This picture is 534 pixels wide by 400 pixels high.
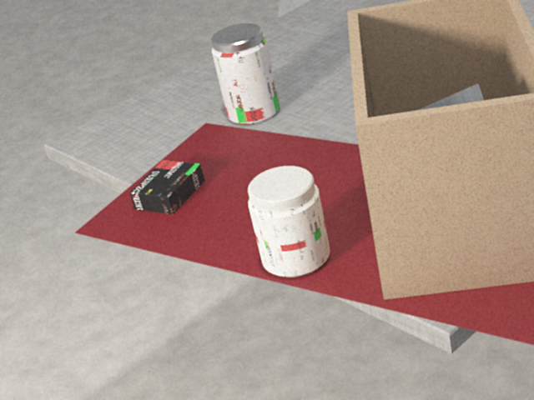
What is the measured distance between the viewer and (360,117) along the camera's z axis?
0.945 m

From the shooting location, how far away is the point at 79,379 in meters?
2.233

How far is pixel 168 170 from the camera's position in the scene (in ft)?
4.360

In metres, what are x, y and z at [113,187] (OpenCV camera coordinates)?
(-0.228, -0.019, 1.424)

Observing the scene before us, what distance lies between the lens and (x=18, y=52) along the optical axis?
4149 mm

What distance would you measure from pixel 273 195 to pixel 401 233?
0.155 metres

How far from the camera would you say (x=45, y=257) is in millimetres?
2707

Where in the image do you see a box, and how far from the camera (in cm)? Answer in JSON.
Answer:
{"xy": [167, 187], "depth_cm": 129.1}

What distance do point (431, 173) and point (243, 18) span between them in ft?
10.197

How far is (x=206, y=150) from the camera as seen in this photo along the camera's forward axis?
4.655ft

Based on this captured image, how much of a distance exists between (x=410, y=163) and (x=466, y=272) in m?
0.152

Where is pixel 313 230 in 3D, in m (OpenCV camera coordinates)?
(0.053, 0.035, 1.086)

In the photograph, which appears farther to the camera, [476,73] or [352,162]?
[352,162]

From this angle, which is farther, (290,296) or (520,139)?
(290,296)

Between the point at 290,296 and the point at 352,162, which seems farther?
the point at 290,296

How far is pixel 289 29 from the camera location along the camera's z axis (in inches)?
69.03

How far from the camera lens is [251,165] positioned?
135.5 cm

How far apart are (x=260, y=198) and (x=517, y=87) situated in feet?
1.111
